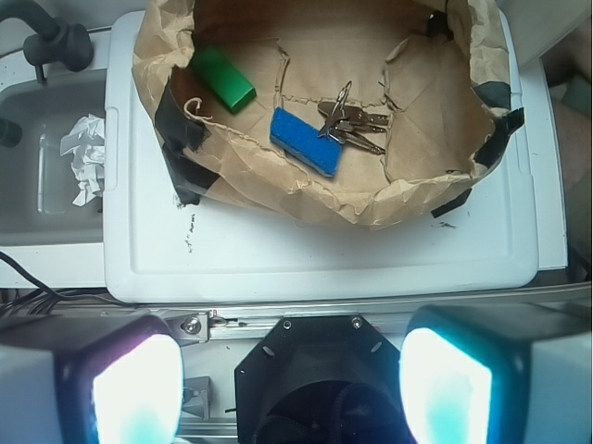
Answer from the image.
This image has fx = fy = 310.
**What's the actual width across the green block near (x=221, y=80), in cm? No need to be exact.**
3cm

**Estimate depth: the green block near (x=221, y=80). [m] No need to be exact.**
0.28m

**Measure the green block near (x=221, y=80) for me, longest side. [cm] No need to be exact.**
7cm

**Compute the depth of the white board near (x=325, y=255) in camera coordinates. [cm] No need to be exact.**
28cm

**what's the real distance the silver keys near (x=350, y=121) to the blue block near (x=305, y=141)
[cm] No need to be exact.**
5cm

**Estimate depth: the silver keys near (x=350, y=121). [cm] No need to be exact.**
28cm

